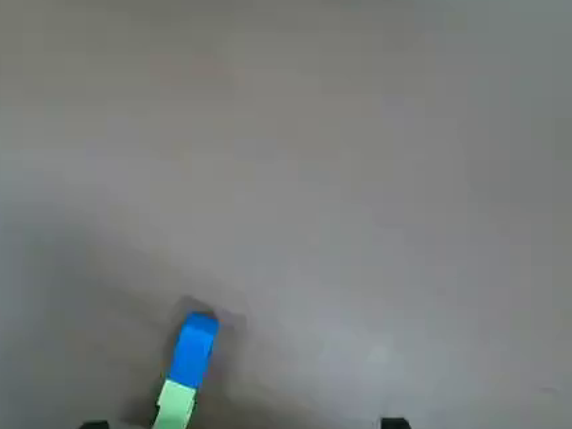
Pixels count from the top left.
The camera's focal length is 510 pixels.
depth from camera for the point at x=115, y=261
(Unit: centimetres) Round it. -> Approx. 30 centimetres.
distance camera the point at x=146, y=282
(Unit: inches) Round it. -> Approx. 12 inches.
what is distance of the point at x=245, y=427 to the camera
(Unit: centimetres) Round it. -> Approx. 32 centimetres.
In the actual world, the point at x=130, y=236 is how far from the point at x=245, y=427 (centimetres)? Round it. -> Approx. 14 centimetres.
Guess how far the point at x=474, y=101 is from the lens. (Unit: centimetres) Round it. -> Approx. 28 centimetres.
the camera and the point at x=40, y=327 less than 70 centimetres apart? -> Yes.
